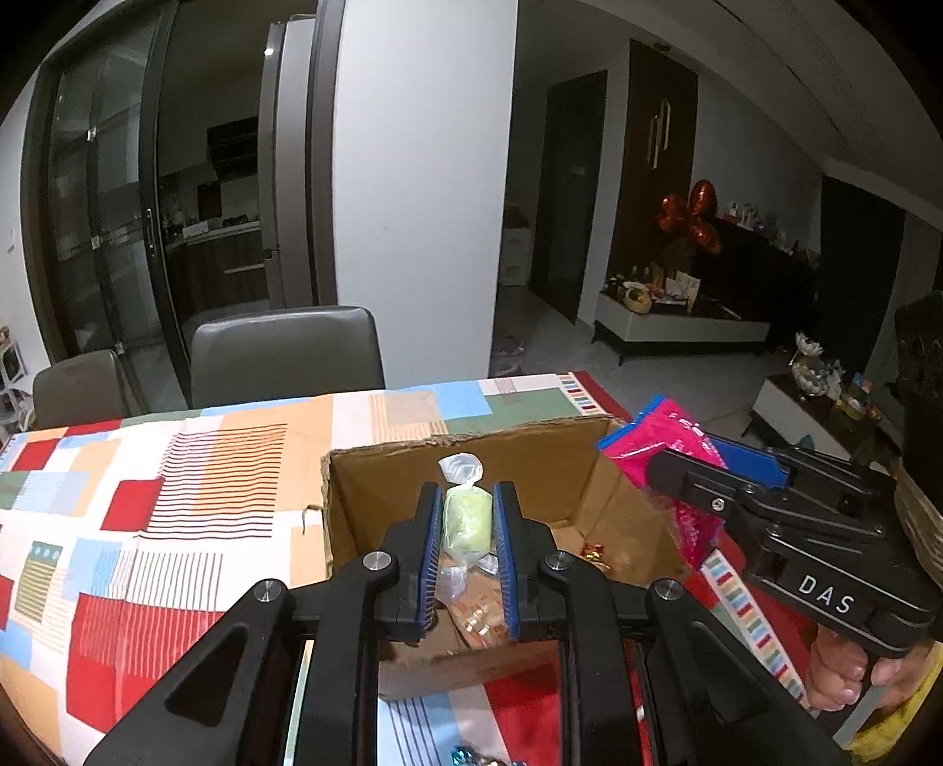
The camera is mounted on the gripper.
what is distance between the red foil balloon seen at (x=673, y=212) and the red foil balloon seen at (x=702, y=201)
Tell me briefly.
Just about 34.6 centimeters.
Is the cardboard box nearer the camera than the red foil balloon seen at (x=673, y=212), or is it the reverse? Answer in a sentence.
The cardboard box is nearer the lens.
